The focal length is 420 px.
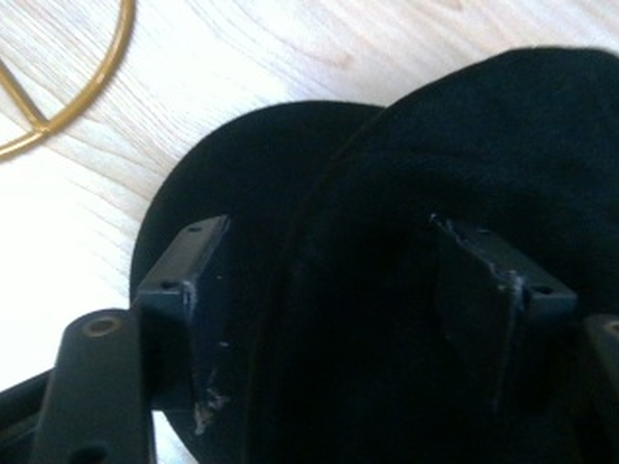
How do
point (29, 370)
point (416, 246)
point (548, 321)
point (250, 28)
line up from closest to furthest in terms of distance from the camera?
point (548, 321) → point (416, 246) → point (29, 370) → point (250, 28)

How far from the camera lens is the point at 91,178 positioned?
17.3 cm

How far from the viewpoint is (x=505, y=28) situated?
0.219 m

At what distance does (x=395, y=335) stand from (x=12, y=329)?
5.82 inches

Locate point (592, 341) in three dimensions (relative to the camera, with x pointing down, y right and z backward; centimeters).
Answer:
(1.6, 4.2, -6.4)

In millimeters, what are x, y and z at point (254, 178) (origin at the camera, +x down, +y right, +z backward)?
(-22, -22, -170)

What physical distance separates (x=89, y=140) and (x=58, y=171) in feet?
0.060

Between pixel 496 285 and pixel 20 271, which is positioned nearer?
pixel 496 285

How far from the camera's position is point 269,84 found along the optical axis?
193mm

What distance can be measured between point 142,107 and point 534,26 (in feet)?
0.662

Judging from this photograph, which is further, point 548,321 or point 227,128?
point 227,128

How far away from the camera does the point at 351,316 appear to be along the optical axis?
0.373 ft

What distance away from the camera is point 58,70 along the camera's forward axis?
6.95 inches

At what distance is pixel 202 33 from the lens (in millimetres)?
191

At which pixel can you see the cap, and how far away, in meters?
[503, 145], 0.127 meters

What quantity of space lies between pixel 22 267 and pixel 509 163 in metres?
0.182

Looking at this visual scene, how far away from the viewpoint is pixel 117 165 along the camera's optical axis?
176mm

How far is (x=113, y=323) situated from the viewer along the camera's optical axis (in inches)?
2.58
